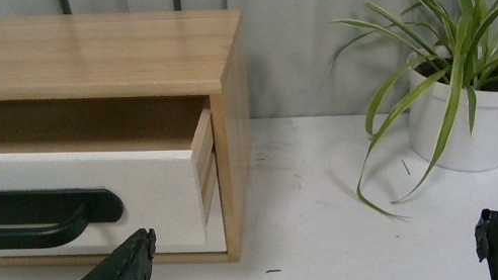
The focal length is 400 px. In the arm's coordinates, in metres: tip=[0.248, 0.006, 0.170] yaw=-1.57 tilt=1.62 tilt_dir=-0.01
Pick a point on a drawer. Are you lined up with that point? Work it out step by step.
Drawer: at (173, 188)
Going straight down, the gripper lands: below the image
Offset right in the image ~ -0.070 m
Offset up in the image ~ 0.135 m
Image right, in the arm's axes = (cos(yaw), sin(yaw)) = (cos(-1.57), sin(-1.57)) = (0.001, -1.000)
Image up, in the arm's axes = (-sin(yaw), cos(yaw)) = (1.000, 0.001)
Move = offset right * image right + offset up * image up = -0.070 * (0.001, -1.000) + 0.135 * (1.000, 0.001) = (0.135, 0.070) m
New position = tip + move = (0.248, 0.006) + (0.135, 0.070) = (0.383, 0.076) m
Distance to move = sqrt(0.135**2 + 0.070**2) = 0.152 m
Lined up (within 0.02 m)? 0.152 >= 0.02, so no
